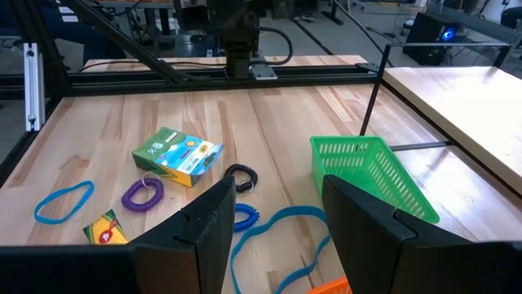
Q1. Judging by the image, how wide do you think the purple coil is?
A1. 53 millimeters

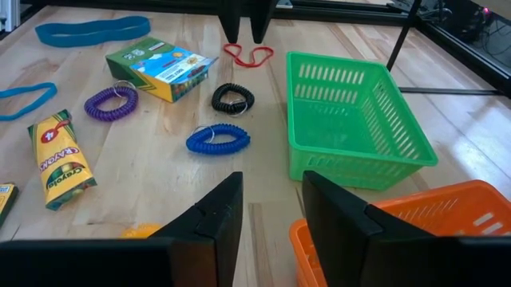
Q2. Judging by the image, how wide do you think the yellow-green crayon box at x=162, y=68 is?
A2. 107 millimeters

